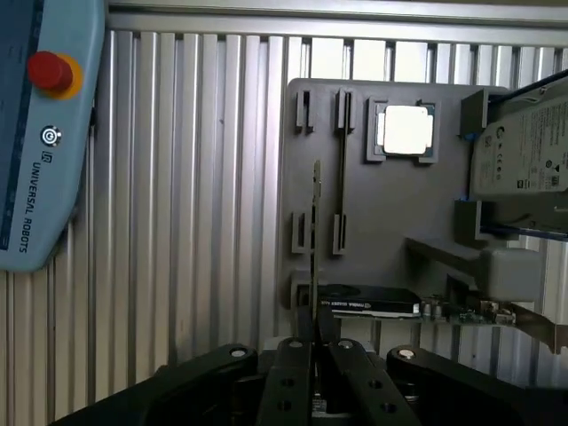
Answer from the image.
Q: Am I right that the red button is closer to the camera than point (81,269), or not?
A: Yes.
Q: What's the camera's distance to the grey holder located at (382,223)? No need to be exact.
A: 33 centimeters.
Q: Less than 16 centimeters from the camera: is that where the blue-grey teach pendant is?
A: No.
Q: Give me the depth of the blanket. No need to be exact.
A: Not in this picture.
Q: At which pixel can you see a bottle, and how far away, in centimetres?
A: Not visible.
